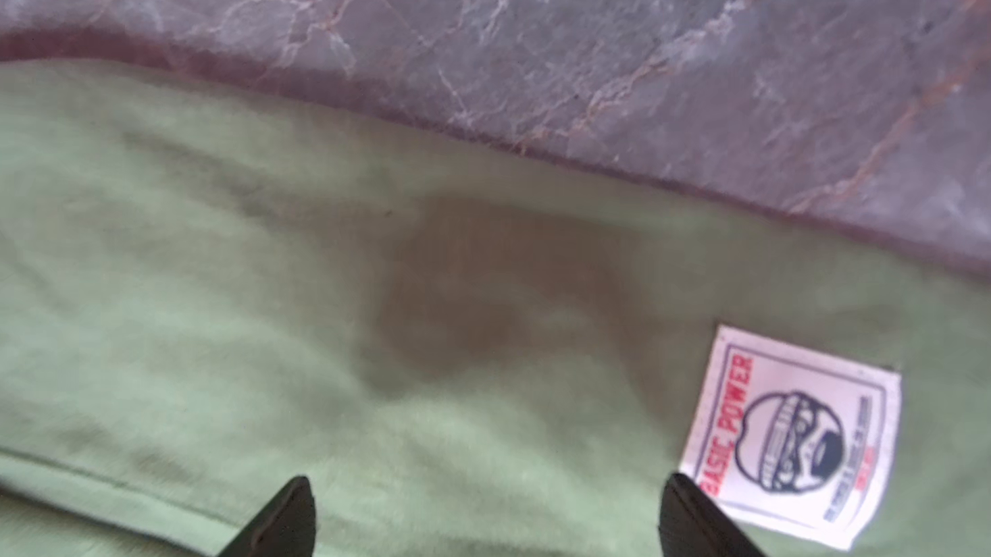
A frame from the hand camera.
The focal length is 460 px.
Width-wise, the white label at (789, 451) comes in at 0.048 m.
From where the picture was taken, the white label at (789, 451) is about 0.115 m away.
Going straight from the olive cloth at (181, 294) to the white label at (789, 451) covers 0.160 m.
